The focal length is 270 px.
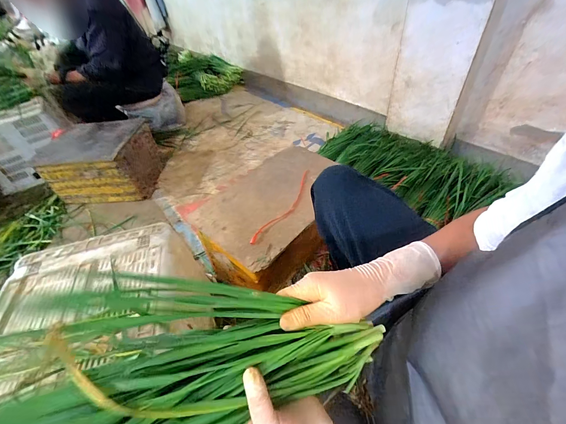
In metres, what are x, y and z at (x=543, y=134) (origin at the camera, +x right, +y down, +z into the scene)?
(0.855, -0.254, 0.889)

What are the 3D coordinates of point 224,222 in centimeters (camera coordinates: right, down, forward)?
(-15.8, 3.0, 74.2)

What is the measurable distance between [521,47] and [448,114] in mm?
283

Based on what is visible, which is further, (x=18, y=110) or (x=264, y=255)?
(x=18, y=110)

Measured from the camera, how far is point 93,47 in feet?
4.006

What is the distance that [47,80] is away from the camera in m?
1.178

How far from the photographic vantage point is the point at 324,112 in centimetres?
166.4

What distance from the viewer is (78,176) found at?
45.52 inches

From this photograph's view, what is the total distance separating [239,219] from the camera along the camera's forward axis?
75.5 cm

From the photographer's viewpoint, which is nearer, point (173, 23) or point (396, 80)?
point (396, 80)

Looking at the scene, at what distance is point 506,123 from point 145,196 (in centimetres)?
152.8

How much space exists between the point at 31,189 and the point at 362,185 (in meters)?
1.571

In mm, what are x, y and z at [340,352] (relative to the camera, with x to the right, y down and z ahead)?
(63, 156, 303)

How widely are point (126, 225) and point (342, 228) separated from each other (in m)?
0.990

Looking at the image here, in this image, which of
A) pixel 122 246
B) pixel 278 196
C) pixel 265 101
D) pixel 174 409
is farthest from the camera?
pixel 265 101

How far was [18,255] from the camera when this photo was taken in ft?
3.507

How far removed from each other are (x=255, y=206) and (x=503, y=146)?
3.325 ft

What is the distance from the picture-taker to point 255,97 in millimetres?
1886

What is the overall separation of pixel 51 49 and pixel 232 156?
1.338 meters

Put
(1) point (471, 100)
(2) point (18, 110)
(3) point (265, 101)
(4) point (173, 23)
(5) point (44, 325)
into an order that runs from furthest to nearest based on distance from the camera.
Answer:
(4) point (173, 23) → (3) point (265, 101) → (2) point (18, 110) → (1) point (471, 100) → (5) point (44, 325)

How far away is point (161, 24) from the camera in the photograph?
216.8 centimetres

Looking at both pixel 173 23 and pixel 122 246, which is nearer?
pixel 122 246

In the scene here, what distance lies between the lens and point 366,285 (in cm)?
29.7
